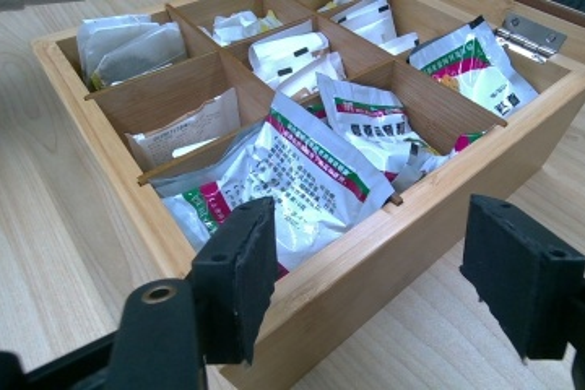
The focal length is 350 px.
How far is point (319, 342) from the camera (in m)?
0.145
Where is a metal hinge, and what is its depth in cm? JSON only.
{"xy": [530, 38], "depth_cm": 20.9}
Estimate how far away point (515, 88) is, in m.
0.203
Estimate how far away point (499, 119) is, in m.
0.161
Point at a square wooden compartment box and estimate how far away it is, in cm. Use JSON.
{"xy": [342, 286], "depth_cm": 12.0}
